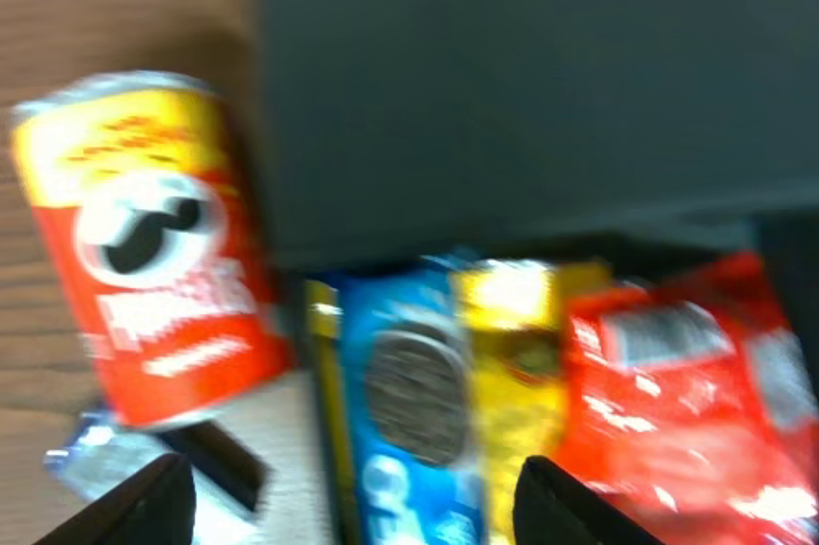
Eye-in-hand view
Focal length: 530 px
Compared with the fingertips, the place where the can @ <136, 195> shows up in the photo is higher.
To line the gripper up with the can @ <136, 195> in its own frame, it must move 3.1 cm up.
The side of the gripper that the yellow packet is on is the right.
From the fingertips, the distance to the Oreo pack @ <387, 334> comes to 7.7 cm.
